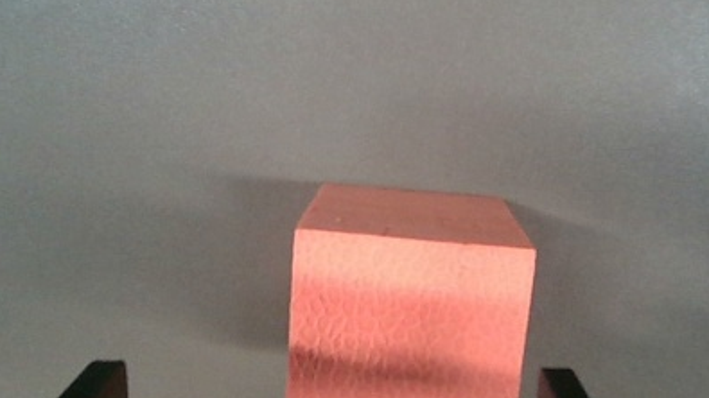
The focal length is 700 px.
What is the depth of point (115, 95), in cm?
23.3
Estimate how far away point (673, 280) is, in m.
0.23
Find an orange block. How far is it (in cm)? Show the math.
Pixel: (410, 280)
Edges: (291, 315), (525, 336)
Apparent size = sqrt((525 - 291)^2 + (336 - 315)^2) = 235 px
True size: about 5.9 cm
Distance from the camera = focal length * true size / apparent size = 700 * 5.9 / 235 = 17.6 cm
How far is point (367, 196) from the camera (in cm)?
22.0
